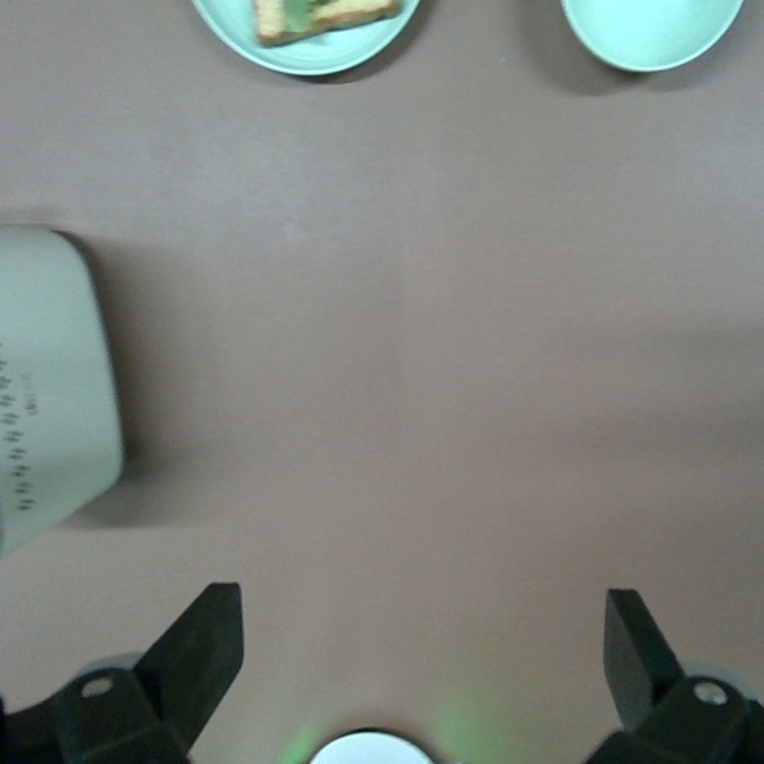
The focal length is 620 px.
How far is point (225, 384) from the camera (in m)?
0.578
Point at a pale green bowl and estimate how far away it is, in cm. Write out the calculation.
Location: (637, 35)
Edges: (578, 35), (721, 35)
Apparent size = 721 − 578 = 143 px
Actual size ≈ 10.4 cm
Distance from the camera = focal length × actual size / apparent size = 620 × 10.4 / 143 = 45.1 cm
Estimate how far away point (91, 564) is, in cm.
62.7
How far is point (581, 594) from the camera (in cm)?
61.7
